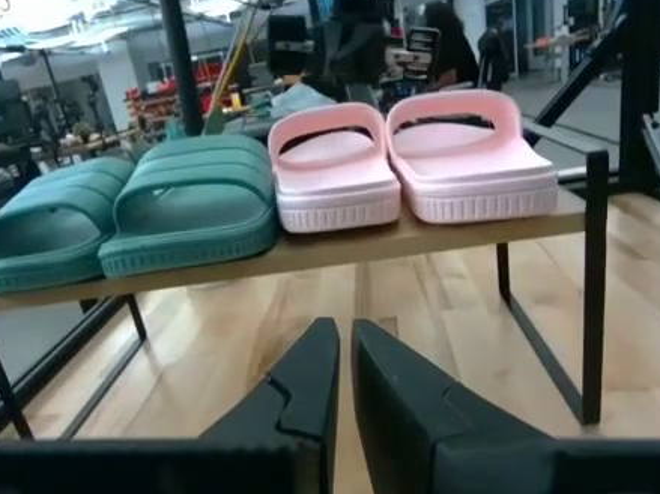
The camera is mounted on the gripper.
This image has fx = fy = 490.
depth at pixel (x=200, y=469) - 3.4 centimeters.
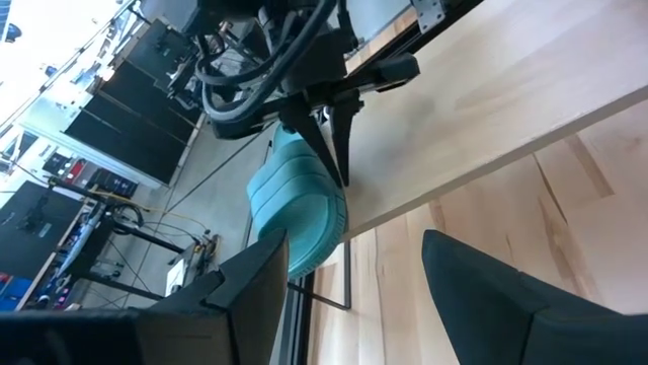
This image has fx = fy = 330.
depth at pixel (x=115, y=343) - 3.5 centimeters.
